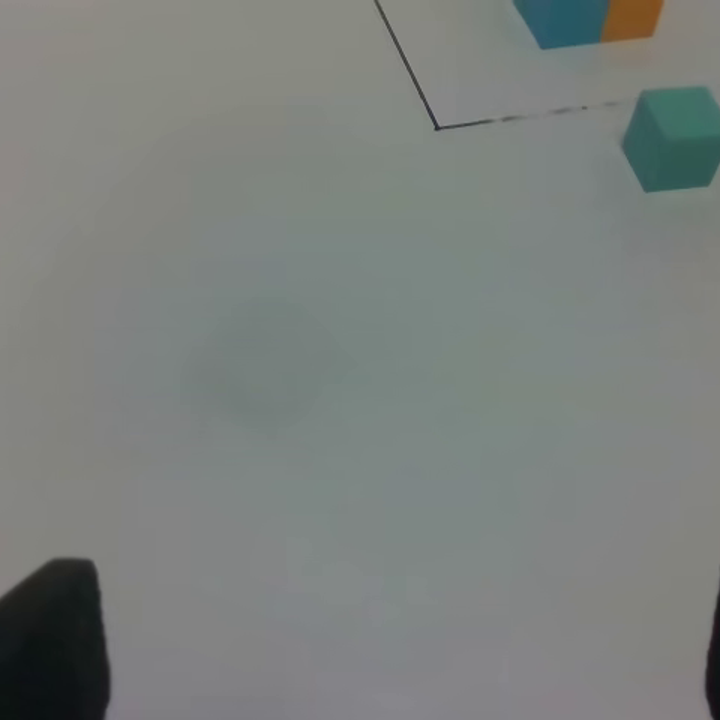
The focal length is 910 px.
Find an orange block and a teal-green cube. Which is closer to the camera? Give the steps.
Orange block: pixel (620, 26), depth ≈ 57.4 cm
Teal-green cube: pixel (677, 138), depth ≈ 47.1 cm
Compare the depths: 47.1 < 57.4
Answer: teal-green cube
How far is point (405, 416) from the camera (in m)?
0.404
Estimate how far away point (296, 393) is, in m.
0.409
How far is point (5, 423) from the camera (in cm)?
39.4
